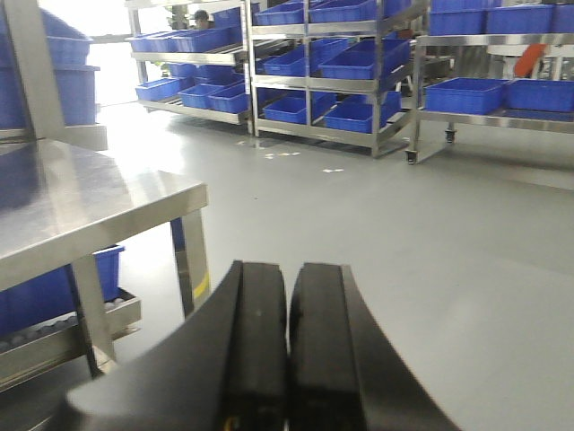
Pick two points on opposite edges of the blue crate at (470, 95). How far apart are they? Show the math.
True size ≈ 48.1 cm
Endpoints: (426, 94), (503, 97)
Size in the image = √((503 − 426)² + (97 − 94)²) = 77 px
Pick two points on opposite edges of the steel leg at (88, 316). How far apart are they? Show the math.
True size ≈ 6.8 cm
Endpoints: (78, 319), (104, 313)
Size in the image = √((104 − 78)² + (319 − 313)²) = 27 px
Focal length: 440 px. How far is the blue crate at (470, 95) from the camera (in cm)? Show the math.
Depth = focal length × true size ÷ size in the image = 440 × 48.1 ÷ 77 = 274.9 cm
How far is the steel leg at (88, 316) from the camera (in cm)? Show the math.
Depth = focal length × true size ÷ size in the image = 440 × 6.8 ÷ 27 = 110.8 cm
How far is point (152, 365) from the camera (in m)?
0.074
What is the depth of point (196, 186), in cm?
67.8
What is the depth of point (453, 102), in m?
2.827
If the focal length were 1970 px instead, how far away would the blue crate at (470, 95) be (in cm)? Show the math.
Depth = focal length × true size ÷ size in the image = 1970 × 48.1 ÷ 77 = 1230.6 cm
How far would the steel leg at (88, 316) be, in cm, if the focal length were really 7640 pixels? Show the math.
Depth = focal length × true size ÷ size in the image = 7640 × 6.8 ÷ 27 = 1924.1 cm
